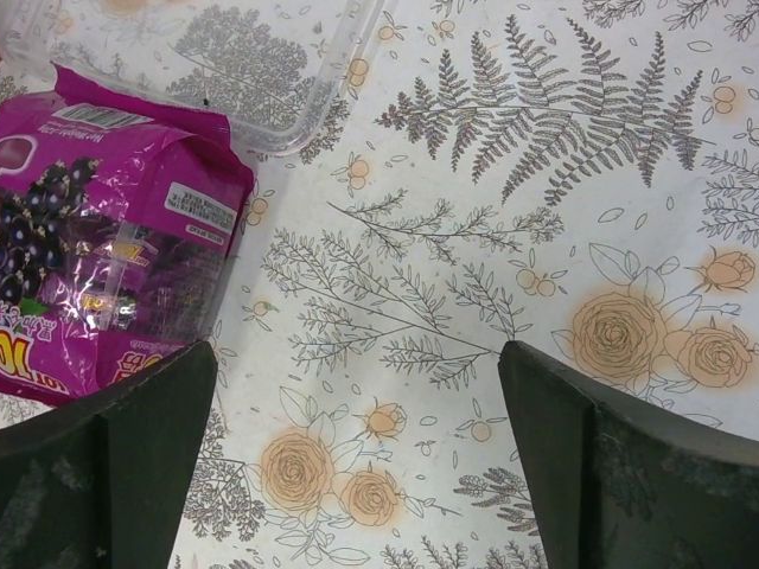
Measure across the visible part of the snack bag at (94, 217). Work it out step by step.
Actual span ≈ 15.8 cm
Endpoints: (30, 397), (136, 100)
Span in pixels = √((136 - 30)² + (397 - 100)²) = 315 px
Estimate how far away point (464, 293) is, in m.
0.257
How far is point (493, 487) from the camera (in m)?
0.242
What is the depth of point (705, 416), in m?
0.224
